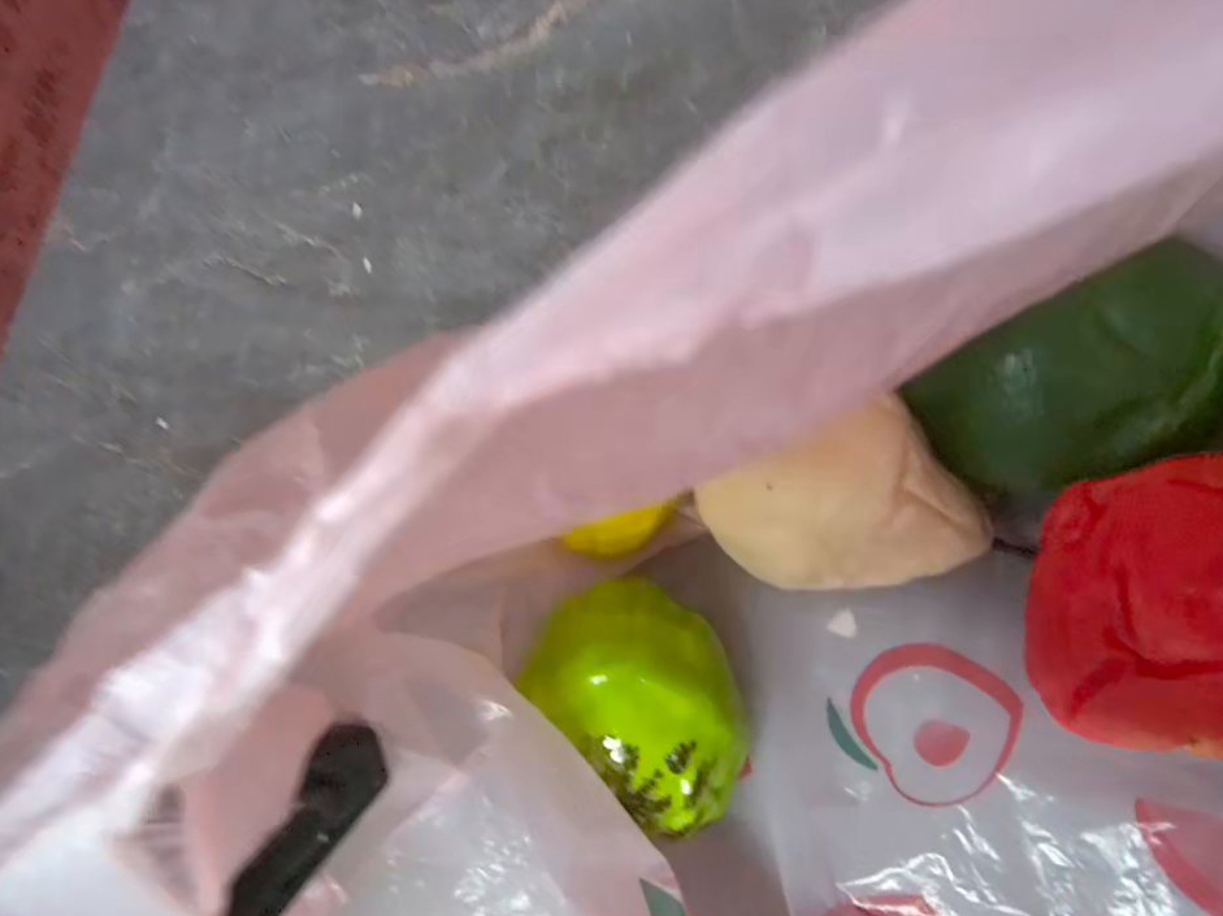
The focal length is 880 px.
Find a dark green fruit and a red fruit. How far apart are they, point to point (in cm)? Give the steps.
Dark green fruit: pixel (1106, 382), depth ≈ 21.7 cm
Red fruit: pixel (1184, 610), depth ≈ 19.7 cm
Offset in the image plane ≈ 5.3 cm
Depth offset = 21.7 - 19.7 = 2.0 cm
Distance = √(offset in the image plane² + depth offset²) = √(5.3² + 2.0²) = 5.7 cm
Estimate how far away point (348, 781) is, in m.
0.180
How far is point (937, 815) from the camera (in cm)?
26.7
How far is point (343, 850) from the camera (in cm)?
19.6
